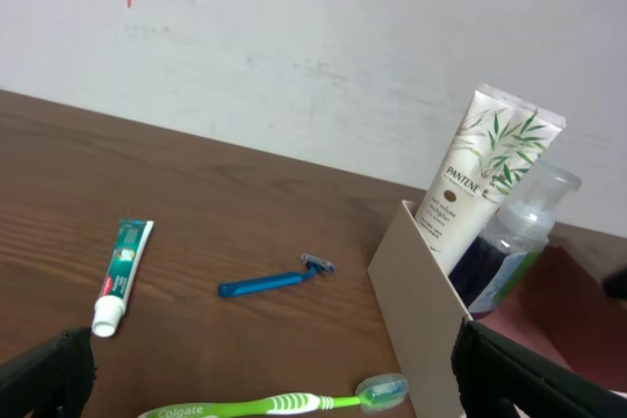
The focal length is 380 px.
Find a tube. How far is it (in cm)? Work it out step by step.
Location: (507, 132)
Edge pixels: (421, 234), (525, 101)
Span in pixels = sqrt((525 - 421)^2 + (234 - 101)^2) = 169 px
Physical span ≈ 12.7 cm
Distance from the camera = focal length * physical span / span in pixels = 380 * 12.7 / 169 = 28.6 cm
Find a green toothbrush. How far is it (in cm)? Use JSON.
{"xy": [383, 389], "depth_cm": 26.8}
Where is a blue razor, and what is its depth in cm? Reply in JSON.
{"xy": [318, 266], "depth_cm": 39.0}
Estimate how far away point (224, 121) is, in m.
0.593
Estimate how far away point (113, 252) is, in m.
0.343
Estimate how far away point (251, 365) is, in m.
0.281
